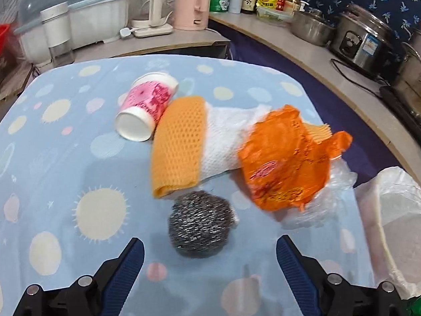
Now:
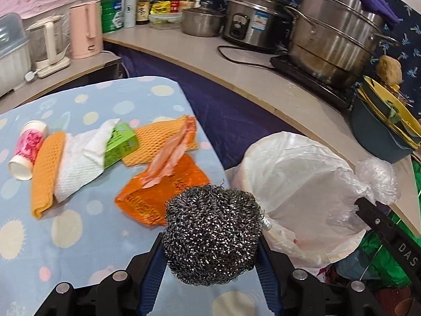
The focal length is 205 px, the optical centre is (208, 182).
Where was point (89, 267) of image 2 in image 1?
[228, 273]
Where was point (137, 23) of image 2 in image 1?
[242, 11]
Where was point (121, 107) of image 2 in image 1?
[257, 93]
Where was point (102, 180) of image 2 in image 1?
hidden
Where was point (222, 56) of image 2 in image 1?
[338, 71]
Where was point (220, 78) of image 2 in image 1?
[344, 95]
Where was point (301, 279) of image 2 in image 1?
on the gripper
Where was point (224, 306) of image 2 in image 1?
out of view
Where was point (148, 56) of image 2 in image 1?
[258, 47]
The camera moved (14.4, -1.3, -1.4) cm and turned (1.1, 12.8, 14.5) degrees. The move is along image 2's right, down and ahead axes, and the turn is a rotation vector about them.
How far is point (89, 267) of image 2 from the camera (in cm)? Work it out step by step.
In image 1: (228, 273)
Lens distortion: too large to triangulate
Depth by eye ~ 20.2 cm
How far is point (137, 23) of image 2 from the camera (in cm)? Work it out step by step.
In image 1: (242, 11)
Lens distortion: too large to triangulate
Depth by eye ~ 75.7 cm
